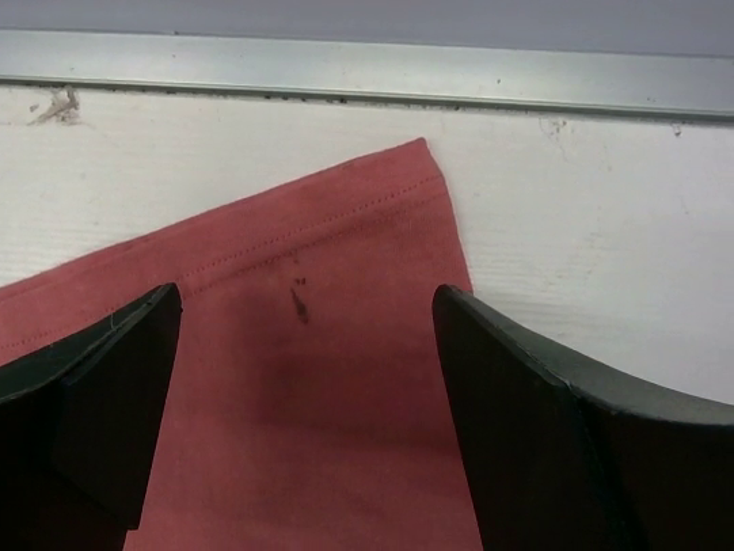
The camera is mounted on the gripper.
Does the ray from the fingers go within 5 cm of the metal rail? (Y/N)
Y.
how far forward must the claw go to be level with the metal rail
Round it.
Approximately 8 cm.
